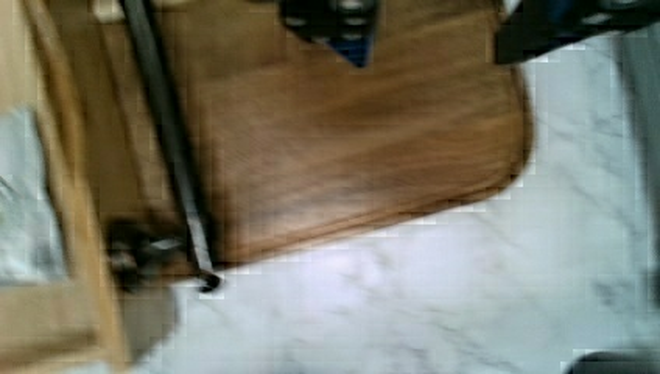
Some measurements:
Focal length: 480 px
Input: The surface at column 579, row 292 closer than 7 in to the lens? Answer yes or no.
Output: no
Input: Where along the depth axis is the surface at column 299, row 114, counting from the camera? Report lengths in inches.
Output: Somewhere near 15.2 in.
Input: Q: distance between the surface at column 2, row 299 and the surface at column 299, row 114? Report lengths in inches.
Output: Just about 10.4 in.
Input: camera to the surface at column 417, row 223 distance pls
Report lengths in inches.
Output: It's 15.5 in away.
Input: how far apart the surface at column 550, row 278 and the surface at column 322, row 116
Report lengths in inches.
Output: Just about 9.0 in.
Input: how far away is the surface at column 322, row 116 from the camera in this shot
Report lengths in inches.
Output: It's about 15.2 in away.
Input: camera to the surface at column 375, row 281 distance pls
Report lengths in inches.
Output: I'd say 15.5 in.
